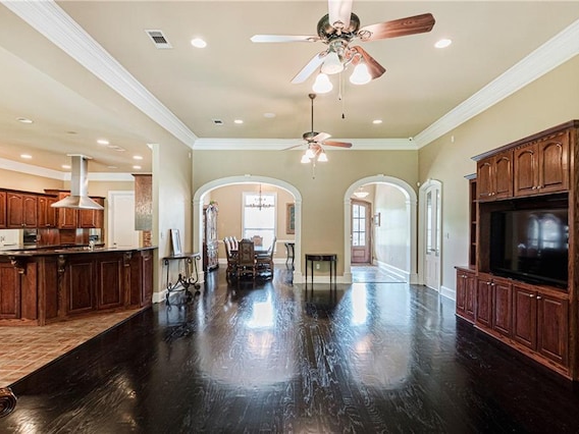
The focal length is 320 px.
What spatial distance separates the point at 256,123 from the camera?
6671 millimetres

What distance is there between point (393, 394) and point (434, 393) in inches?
14.0

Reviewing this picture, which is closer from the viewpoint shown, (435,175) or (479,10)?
(479,10)

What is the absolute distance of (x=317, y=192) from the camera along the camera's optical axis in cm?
809

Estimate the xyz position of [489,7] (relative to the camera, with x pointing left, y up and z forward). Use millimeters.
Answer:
(-1905, 1990, 3064)

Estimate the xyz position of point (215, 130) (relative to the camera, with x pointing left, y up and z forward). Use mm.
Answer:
(1645, 1919, 7247)

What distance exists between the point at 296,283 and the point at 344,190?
259cm

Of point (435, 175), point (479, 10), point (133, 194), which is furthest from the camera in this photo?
point (133, 194)

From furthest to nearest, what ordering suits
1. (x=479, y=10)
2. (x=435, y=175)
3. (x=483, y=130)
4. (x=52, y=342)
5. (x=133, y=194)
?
(x=133, y=194), (x=435, y=175), (x=483, y=130), (x=52, y=342), (x=479, y=10)

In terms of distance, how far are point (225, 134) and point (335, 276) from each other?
4.33m

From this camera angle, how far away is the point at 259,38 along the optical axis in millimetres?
2544

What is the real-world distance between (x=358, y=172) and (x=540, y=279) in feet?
16.3

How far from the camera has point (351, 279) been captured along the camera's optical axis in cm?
802

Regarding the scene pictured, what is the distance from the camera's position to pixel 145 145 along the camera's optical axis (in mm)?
6203

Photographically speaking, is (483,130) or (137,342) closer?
(137,342)

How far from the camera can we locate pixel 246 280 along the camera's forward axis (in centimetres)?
841

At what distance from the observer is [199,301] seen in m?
6.17

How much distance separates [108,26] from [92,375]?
11.6 feet

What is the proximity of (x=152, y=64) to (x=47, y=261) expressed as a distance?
313 cm

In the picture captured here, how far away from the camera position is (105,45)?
12.4 ft

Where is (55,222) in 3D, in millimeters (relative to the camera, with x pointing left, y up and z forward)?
(6850, -166, 9567)

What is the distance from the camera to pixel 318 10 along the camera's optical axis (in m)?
3.11

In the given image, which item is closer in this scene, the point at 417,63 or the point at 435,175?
the point at 417,63
